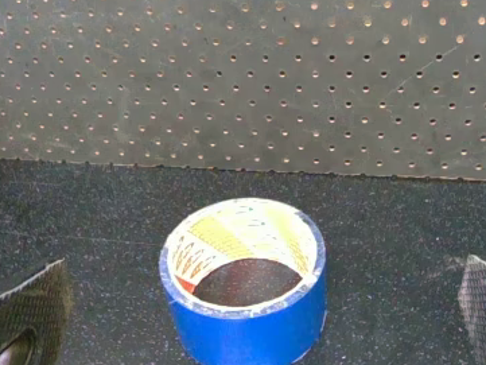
The approach-axis offset between the TCP and the tape roll located at (x=243, y=321) is 6.5 cm.
To face the tape roll located at (x=243, y=321) head-on, the hand should translate 1.2 cm to the left and 10.2 cm down.
